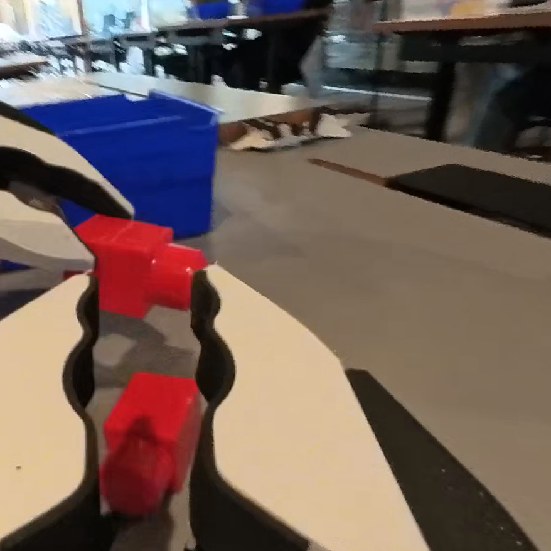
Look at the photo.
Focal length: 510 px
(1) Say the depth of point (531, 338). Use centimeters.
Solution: 32.2 centimeters
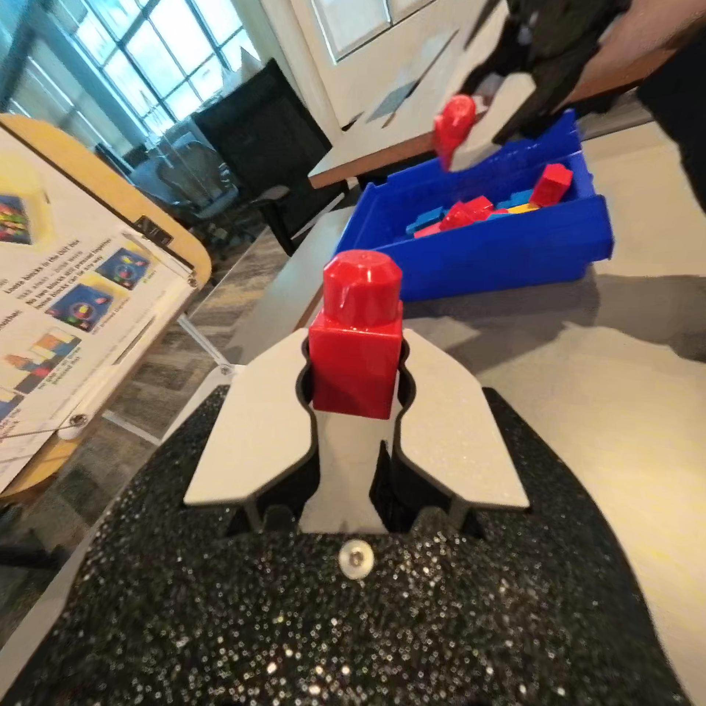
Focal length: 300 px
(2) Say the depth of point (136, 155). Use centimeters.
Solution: 427.1 centimeters
